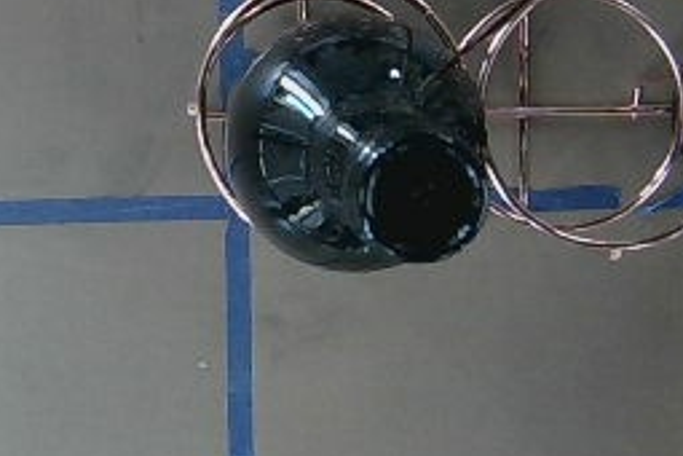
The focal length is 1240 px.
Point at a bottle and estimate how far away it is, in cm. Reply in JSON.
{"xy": [392, 151], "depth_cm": 24.2}
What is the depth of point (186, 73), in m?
0.493
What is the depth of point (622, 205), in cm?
49.4
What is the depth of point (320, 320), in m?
0.498
